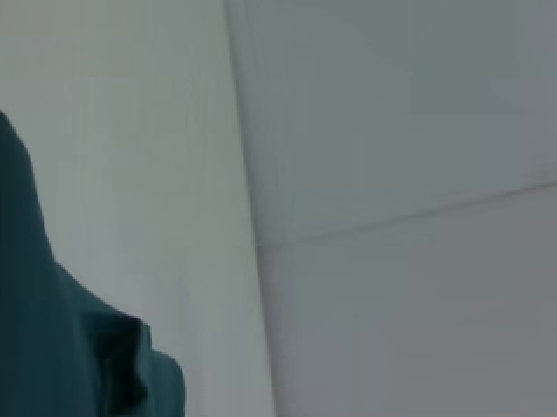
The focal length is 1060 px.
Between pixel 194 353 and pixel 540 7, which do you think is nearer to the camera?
pixel 194 353

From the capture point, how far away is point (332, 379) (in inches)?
38.49

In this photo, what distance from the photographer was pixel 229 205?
3.151 ft

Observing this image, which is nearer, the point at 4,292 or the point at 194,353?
the point at 4,292

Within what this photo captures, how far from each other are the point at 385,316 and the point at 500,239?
0.423ft

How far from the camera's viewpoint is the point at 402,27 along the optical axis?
1142mm

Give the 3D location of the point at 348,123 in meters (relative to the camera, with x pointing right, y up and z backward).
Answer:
(0.071, 0.088, -1.102)

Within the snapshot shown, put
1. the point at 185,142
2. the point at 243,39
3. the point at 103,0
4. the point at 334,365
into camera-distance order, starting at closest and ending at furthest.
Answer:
1. the point at 103,0
2. the point at 185,142
3. the point at 334,365
4. the point at 243,39

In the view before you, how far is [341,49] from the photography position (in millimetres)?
1144

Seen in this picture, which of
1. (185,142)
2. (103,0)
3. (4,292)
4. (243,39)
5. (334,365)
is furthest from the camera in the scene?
(243,39)

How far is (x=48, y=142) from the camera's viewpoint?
498 mm

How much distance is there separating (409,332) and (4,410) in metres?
0.71

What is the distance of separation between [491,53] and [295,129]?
0.21 metres

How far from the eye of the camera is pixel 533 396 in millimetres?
940

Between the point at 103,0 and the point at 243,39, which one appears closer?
the point at 103,0

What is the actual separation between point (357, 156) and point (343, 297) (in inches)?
6.05

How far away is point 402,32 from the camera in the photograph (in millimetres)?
1140

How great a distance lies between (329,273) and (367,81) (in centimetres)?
22.0

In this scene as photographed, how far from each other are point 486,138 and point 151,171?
0.47 metres

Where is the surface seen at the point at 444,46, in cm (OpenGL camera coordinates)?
(17.1, 16.9, -112.3)

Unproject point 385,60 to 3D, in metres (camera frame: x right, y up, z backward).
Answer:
(0.111, 0.156, -1.128)

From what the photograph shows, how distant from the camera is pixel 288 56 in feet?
3.78

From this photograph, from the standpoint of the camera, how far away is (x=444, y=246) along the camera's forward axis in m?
1.02
